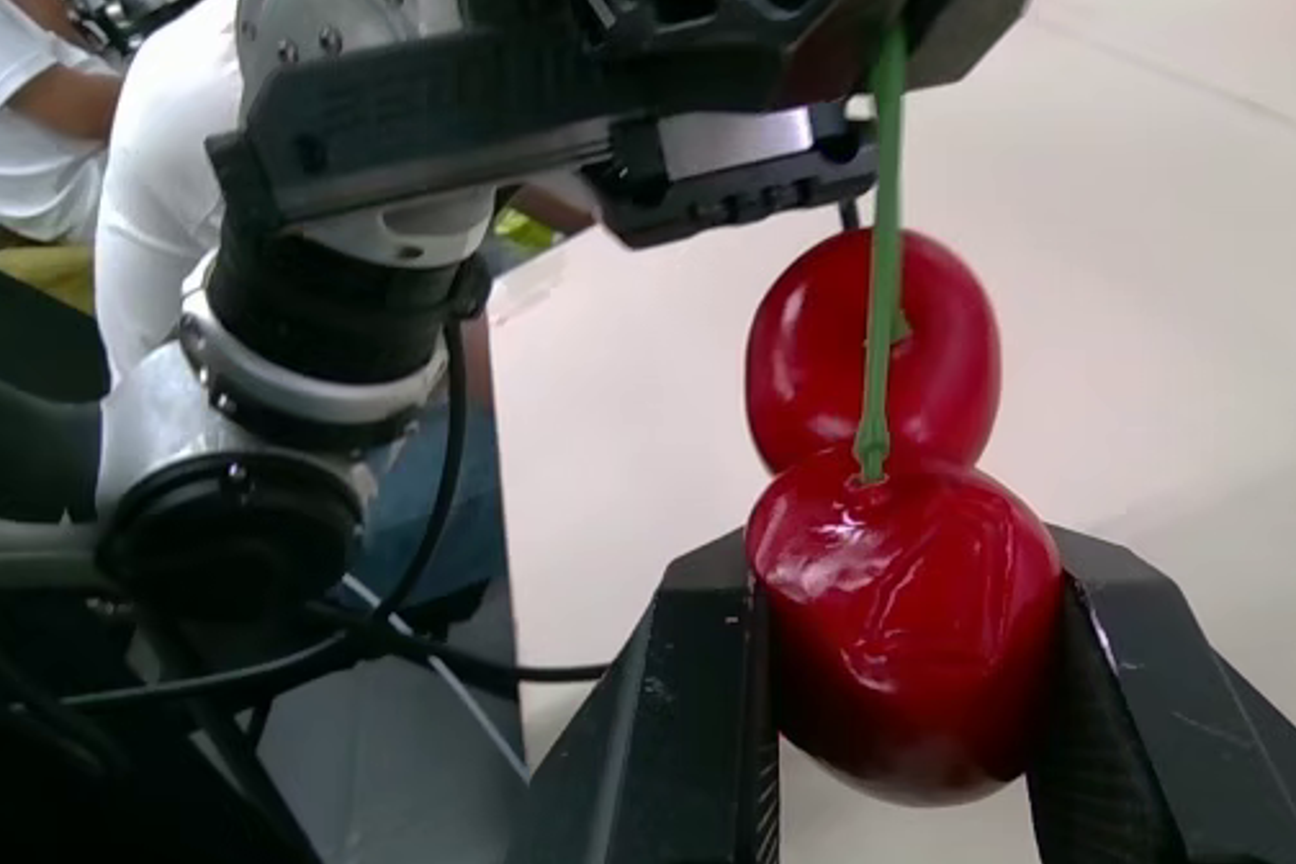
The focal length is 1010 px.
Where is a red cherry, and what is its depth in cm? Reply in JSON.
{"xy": [914, 582], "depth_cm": 7.5}
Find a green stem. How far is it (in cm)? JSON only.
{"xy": [891, 63], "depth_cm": 7.8}
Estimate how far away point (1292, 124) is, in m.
0.438
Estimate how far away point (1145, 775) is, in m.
0.061
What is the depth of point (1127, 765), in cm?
6.2
